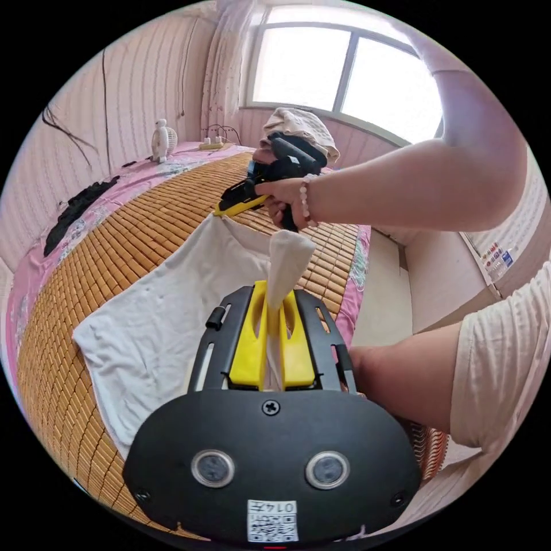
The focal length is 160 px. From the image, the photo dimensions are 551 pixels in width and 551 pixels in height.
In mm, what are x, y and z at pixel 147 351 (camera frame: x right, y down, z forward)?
(-233, 125, 219)

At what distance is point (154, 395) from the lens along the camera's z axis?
18.2cm

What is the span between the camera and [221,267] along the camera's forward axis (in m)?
0.35

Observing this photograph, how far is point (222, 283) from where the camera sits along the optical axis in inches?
13.21

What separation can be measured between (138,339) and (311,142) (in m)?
0.81

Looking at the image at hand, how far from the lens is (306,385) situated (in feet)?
0.20

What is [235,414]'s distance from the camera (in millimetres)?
43

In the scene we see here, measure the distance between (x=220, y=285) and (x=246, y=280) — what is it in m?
0.06

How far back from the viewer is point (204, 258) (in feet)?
1.11

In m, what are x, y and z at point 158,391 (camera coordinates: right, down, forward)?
(-0.198, 0.183, 0.189)

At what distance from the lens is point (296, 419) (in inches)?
1.67

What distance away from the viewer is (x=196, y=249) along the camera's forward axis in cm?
33.8

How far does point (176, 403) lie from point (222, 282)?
0.31 meters

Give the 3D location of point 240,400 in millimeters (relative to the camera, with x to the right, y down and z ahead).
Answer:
(-13, 42, 47)

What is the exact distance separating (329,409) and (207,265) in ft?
1.12

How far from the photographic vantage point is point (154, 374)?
7.97 inches

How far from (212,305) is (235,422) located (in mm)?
272
